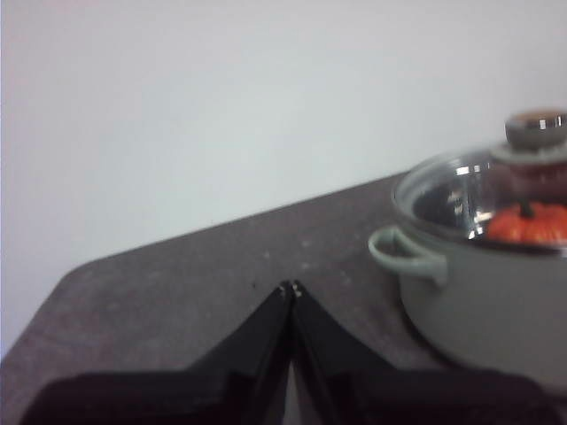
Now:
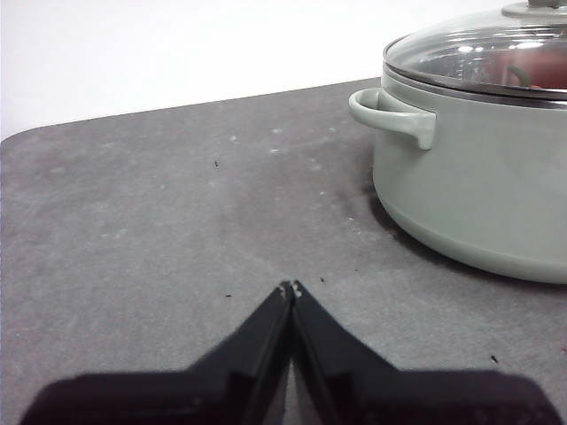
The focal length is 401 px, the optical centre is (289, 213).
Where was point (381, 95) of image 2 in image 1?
[396, 236]
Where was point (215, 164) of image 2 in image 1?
[253, 285]
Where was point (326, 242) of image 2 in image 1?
hidden
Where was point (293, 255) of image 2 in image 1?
hidden
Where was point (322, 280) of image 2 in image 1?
hidden
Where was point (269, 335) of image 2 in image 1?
on the gripper
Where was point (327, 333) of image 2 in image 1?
on the gripper
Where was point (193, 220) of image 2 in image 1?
hidden
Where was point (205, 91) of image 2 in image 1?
[236, 209]
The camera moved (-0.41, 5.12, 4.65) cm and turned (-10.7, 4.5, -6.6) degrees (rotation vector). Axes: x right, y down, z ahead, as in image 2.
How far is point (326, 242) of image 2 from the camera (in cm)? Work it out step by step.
Match in image 1: hidden, so can't triangulate
Estimated depth ≈ 36.0 cm
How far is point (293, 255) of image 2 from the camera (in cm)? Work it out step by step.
Match in image 1: hidden, so can't triangulate
Estimated depth ≈ 34.8 cm
